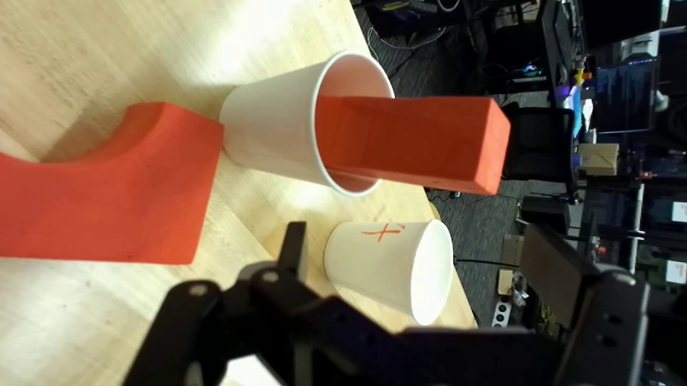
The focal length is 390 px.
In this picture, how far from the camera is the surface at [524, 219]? 5.08 m
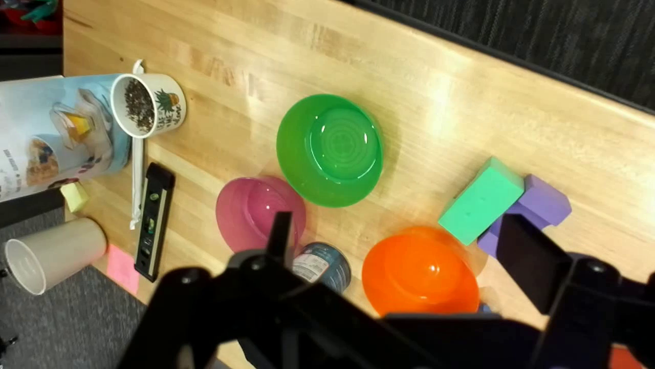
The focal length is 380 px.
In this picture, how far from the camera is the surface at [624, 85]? 1.03 m
